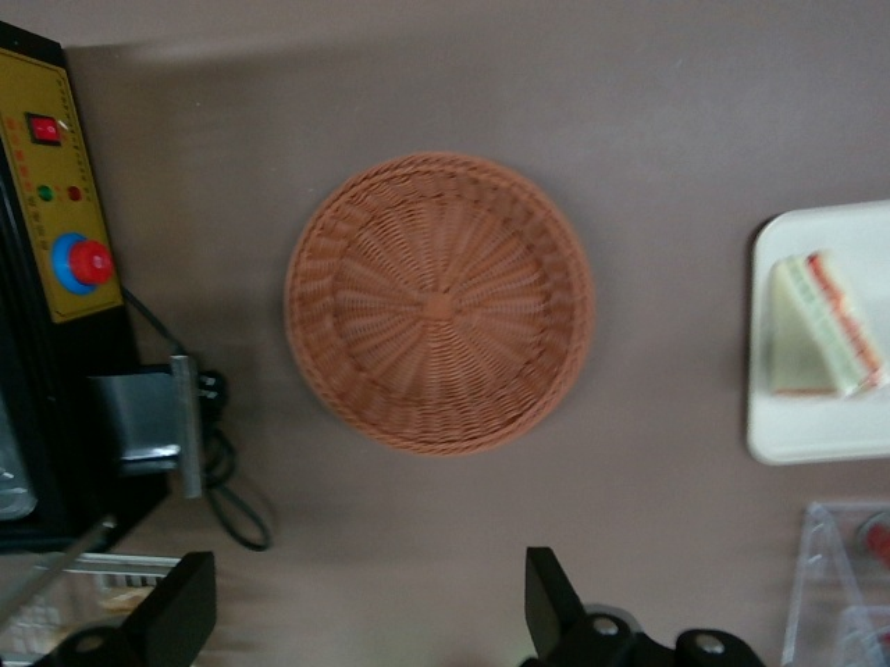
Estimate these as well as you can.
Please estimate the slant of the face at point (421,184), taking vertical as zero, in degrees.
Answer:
30
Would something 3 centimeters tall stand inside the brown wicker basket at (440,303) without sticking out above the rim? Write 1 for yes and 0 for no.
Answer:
1
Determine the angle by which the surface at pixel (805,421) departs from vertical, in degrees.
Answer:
89
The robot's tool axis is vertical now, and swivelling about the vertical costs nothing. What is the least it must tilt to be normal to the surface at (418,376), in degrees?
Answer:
1
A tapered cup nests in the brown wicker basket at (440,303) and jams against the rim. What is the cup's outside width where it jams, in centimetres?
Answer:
27
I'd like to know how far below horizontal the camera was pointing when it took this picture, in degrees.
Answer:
76
